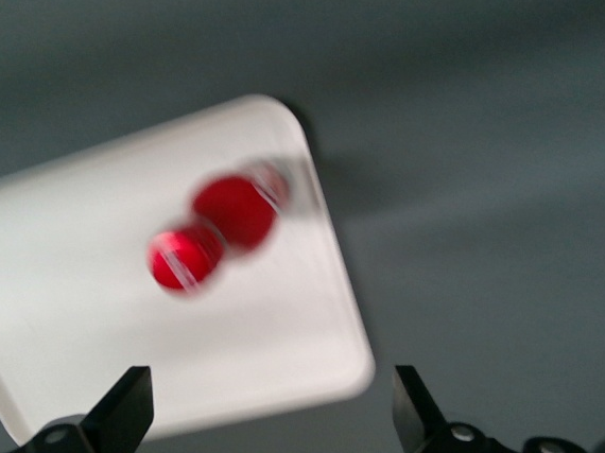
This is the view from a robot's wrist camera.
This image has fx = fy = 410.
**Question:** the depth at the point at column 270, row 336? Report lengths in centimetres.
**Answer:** 36.3

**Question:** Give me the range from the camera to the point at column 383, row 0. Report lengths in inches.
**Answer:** 11.5

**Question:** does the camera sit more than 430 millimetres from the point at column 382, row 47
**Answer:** No.

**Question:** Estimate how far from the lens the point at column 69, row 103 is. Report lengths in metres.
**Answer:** 0.320

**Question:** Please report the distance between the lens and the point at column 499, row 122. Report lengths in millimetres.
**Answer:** 307

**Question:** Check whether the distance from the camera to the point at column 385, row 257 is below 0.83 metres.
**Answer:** Yes.

